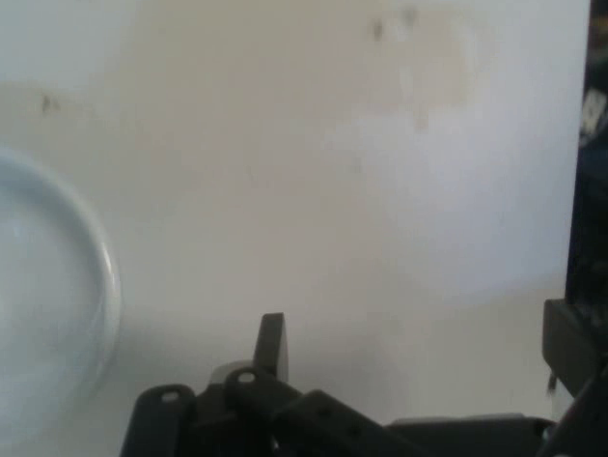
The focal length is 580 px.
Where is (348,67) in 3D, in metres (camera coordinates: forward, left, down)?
(0.339, -0.026, -0.094)

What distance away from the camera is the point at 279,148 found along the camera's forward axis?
1.108ft

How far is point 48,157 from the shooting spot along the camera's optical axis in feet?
1.097

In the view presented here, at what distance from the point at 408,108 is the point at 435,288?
0.347 ft

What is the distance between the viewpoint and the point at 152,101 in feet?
1.102

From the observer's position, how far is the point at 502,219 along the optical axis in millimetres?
340

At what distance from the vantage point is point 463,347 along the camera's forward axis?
34.0 cm

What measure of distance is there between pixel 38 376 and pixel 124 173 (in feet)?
0.408

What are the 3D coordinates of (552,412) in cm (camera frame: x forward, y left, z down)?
(34.0, -14.3, 10.6)

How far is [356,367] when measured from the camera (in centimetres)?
33.9

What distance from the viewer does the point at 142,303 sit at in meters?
0.336

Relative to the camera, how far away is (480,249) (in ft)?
1.115

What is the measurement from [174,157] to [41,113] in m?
0.078

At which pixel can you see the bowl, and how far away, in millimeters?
[44,303], 334 millimeters

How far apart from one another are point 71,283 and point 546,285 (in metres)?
0.273
